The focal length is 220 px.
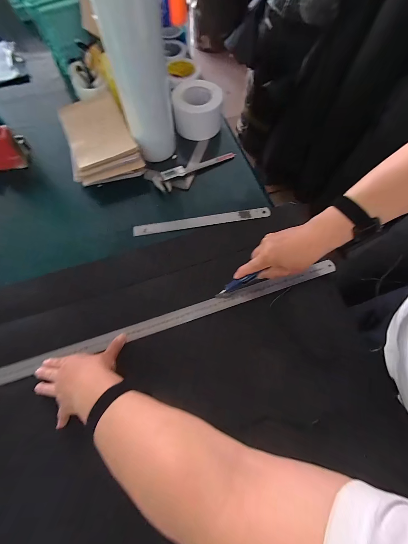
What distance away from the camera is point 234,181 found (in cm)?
56.4

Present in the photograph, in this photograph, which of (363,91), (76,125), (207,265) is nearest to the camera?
(207,265)

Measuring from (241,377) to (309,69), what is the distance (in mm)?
1252

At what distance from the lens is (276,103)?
1.115 metres

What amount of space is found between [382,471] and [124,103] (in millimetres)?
772

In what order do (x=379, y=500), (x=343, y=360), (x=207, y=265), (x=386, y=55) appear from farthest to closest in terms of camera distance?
(x=386, y=55) → (x=207, y=265) → (x=343, y=360) → (x=379, y=500)

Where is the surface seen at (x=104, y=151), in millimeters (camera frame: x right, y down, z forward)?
(-244, -295, 534)

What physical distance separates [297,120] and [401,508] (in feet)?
4.954

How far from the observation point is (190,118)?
1.876ft

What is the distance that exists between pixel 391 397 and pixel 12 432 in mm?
687

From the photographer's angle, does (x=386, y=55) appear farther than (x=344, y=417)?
Yes

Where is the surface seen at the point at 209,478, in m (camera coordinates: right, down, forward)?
(0.004, 0.159, 0.168)

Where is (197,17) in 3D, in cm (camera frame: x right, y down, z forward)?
(-5.7, -224.9, 192.0)

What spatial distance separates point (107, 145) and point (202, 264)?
1.271 feet

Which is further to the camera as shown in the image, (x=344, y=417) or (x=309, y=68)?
(x=309, y=68)

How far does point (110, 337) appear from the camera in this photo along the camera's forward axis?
16.61 inches

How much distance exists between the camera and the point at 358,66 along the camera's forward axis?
0.933 metres

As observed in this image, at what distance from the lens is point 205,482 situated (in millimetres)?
166

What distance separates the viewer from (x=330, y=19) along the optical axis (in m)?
0.817

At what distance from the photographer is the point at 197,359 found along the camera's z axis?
401 millimetres

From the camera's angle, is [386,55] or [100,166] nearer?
[100,166]

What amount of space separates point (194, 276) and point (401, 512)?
1.283 feet

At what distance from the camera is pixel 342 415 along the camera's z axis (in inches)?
12.81
